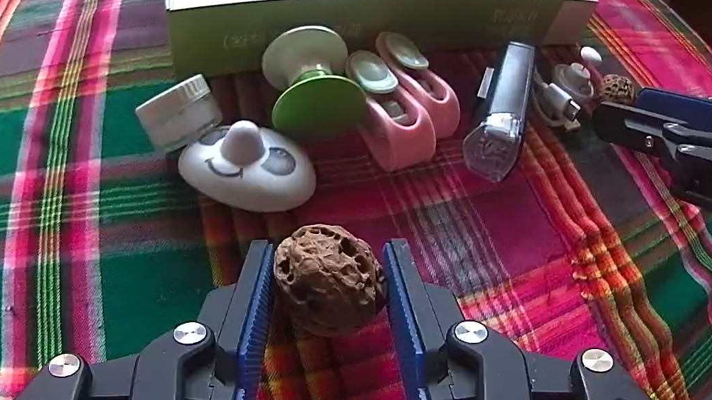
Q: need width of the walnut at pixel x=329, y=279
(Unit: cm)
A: 2.8
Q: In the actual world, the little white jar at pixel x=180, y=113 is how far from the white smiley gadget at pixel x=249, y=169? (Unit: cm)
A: 3.1
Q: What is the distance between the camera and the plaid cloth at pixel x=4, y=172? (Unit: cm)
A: 13.3
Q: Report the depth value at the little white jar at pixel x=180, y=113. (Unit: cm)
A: 13.2
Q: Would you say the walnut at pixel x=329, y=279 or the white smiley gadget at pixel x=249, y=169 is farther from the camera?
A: white smiley gadget
